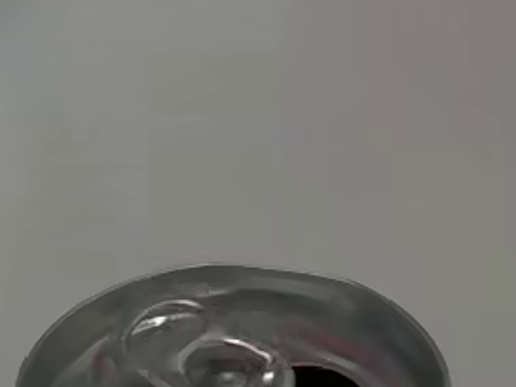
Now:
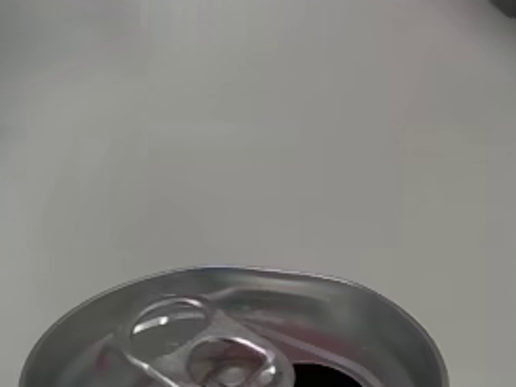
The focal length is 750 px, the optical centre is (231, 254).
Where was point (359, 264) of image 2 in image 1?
[425, 216]
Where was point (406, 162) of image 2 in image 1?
[482, 125]
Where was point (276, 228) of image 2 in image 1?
[320, 162]
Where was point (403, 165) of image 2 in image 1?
[477, 127]
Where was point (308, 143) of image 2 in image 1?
[363, 87]
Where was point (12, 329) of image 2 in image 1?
out of view
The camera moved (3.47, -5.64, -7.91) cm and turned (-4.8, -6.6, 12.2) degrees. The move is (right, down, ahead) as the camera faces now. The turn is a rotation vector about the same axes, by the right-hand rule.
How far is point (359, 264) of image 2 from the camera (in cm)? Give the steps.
Match in image 1: (425, 216)
Lens distortion: small
With the camera's turn undone = (425, 216) rotated by (4.8, 6.6, -12.2) degrees = (502, 99)
Disparity in y = 99 - 264 = -165 px
Pixels from centre = 99 - 254 = -155 px
Depth = (focal length * move down - pixels from centre * move ahead) / disparity = (750 * (-5.64) - (-155) * (-7.91)) / (-165) = (-4230 - 1226.05) / (-165) = -5456.05 / (-165) = 33.1 cm
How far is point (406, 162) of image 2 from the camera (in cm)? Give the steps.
Match in image 1: (482, 125)
Lens distortion: small
With the camera's turn undone = (482, 125) rotated by (4.8, 6.6, -12.2) degrees = (546, -11)
Disparity in y = -11 - 162 = -173 px
Pixels from centre = -11 - 254 = -265 px
Depth = (focal length * move down - pixels from centre * move ahead) / disparity = (750 * (-5.64) - (-265) * (-7.91)) / (-173) = (-4230 - 2096.15) / (-173) = -6326.15 / (-173) = 36.6 cm
